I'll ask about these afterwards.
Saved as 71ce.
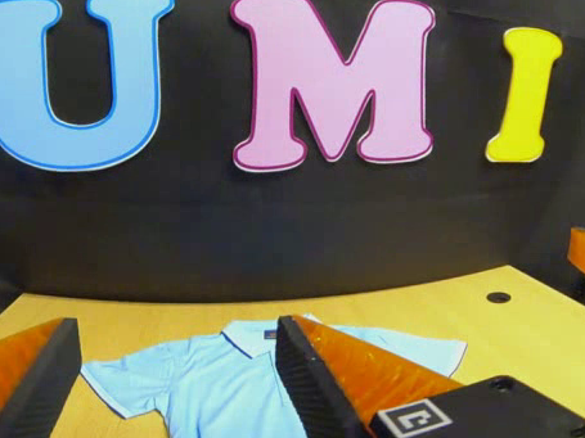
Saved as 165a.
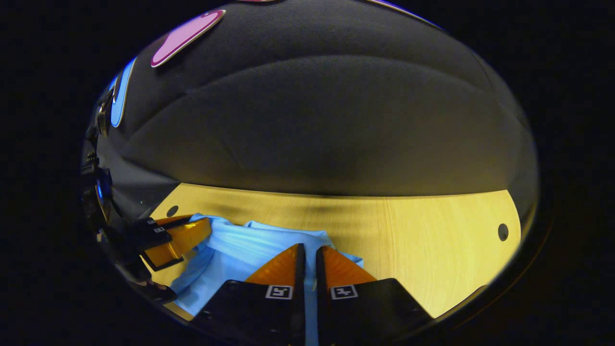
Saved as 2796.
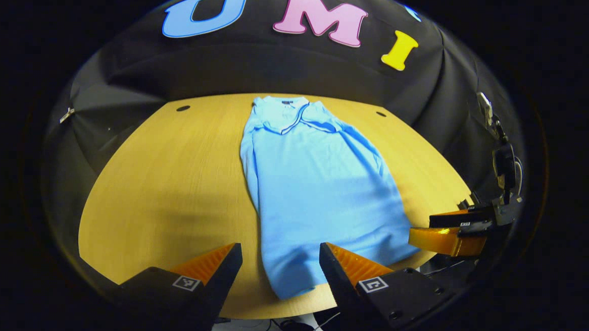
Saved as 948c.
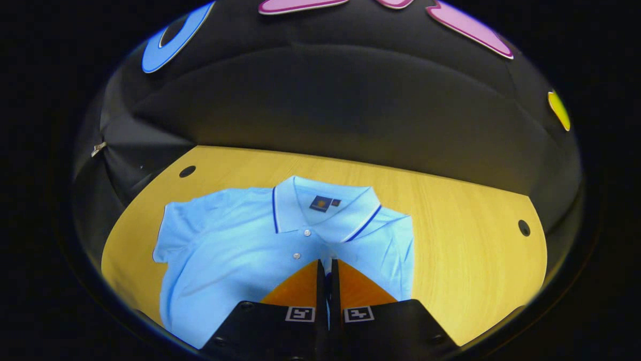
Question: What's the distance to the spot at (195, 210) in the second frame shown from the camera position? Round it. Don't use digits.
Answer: thirteen inches

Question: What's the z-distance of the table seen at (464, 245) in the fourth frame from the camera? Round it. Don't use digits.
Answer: seven inches

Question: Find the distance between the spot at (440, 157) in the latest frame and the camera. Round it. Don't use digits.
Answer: eleven inches

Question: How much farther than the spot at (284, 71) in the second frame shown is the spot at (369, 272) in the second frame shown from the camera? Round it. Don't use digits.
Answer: two inches

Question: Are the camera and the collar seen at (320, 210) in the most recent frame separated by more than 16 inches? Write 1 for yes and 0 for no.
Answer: 0

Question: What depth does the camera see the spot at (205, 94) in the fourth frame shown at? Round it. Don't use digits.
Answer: ten inches

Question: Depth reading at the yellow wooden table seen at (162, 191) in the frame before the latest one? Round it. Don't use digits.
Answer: eight inches

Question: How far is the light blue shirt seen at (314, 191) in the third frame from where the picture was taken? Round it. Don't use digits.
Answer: ten inches

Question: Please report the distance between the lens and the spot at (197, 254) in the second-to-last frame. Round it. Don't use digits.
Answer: five inches

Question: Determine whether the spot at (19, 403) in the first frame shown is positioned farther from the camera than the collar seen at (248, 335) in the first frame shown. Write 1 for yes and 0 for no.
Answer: 0

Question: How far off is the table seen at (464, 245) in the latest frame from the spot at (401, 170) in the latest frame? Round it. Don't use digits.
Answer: nine inches

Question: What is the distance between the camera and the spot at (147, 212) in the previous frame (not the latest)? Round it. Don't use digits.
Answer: six inches

